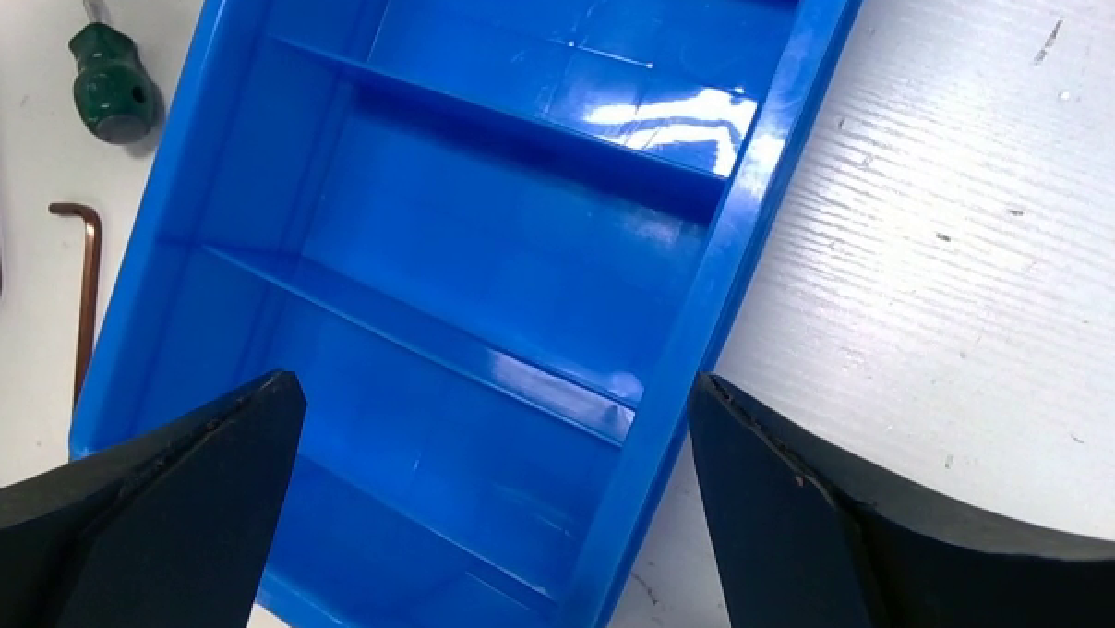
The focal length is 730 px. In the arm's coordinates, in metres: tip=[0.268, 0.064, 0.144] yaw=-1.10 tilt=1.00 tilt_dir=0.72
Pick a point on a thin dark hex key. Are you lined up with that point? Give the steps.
Thin dark hex key: at (67, 209)
Where the gripper would land if lowered vertically: (632, 376)
Offset right in the image ≈ -0.305 m
Offset up in the image ≈ 0.084 m
Image right, in the arm's axes = (cos(yaw), sin(yaw)) = (cos(-1.10), sin(-1.10)) = (0.454, -0.891)
Image up, in the arm's axes = (-sin(yaw), cos(yaw)) = (0.891, 0.454)
Move = offset right * image right + offset up * image up = -0.305 * (0.454, -0.891) + 0.084 * (0.891, 0.454) = (-0.064, 0.310) m
Target = tip + move = (0.268, 0.064) + (-0.064, 0.310) = (0.204, 0.374) m
Distance to move = sqrt((-0.064)^2 + 0.310^2) = 0.317 m
Lined up (within 0.02 m)? 0.317 >= 0.02, so no
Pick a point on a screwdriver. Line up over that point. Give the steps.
Screwdriver: at (115, 95)
Where the gripper would land if lowered vertically: (632, 376)
Offset right in the image ≈ -0.244 m
Offset up in the image ≈ 0.130 m
Image right, in the arm's axes = (cos(yaw), sin(yaw)) = (cos(-1.10), sin(-1.10)) = (0.454, -0.891)
Image up, in the arm's axes = (-sin(yaw), cos(yaw)) = (0.891, 0.454)
Move = offset right * image right + offset up * image up = -0.244 * (0.454, -0.891) + 0.130 * (0.891, 0.454) = (0.005, 0.276) m
Target = tip + move = (0.268, 0.064) + (0.005, 0.276) = (0.273, 0.340) m
Distance to move = sqrt(0.005^2 + 0.276^2) = 0.276 m
Already lined up (within 0.02 m)? 0.276 >= 0.02, so no
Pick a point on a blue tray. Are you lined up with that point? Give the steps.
Blue tray: at (464, 0)
Where the gripper would land if lowered vertically: (632, 376)
Offset right in the image ≈ -0.070 m
Offset up in the image ≈ 0.154 m
Image right, in the arm's axes = (cos(yaw), sin(yaw)) = (cos(-1.10), sin(-1.10)) = (0.454, -0.891)
Image up, in the arm's axes = (-sin(yaw), cos(yaw)) = (0.891, 0.454)
Move = offset right * image right + offset up * image up = -0.070 * (0.454, -0.891) + 0.154 * (0.891, 0.454) = (0.105, 0.132) m
Target = tip + move = (0.268, 0.064) + (0.105, 0.132) = (0.373, 0.196) m
Distance to move = sqrt(0.105^2 + 0.132^2) = 0.169 m
Lined up (within 0.02 m)? 0.169 >= 0.02, so no
